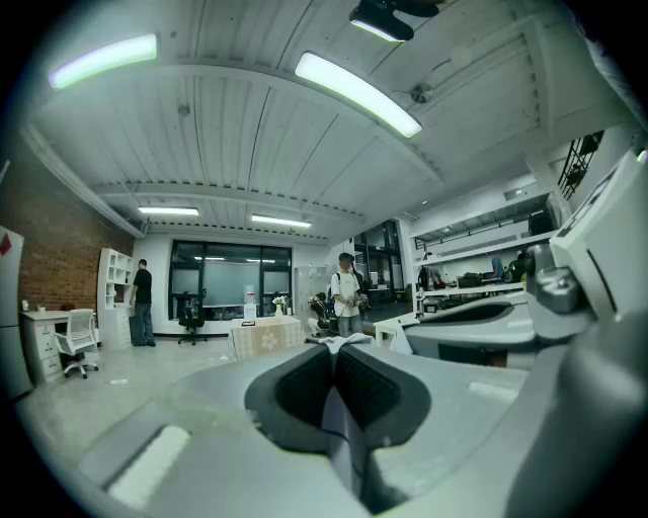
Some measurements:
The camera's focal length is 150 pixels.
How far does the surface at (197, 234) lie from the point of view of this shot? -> Roughly 10.8 ft.
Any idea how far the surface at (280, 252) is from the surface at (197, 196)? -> Roughly 9.4 ft.
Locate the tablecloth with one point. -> (267, 339)
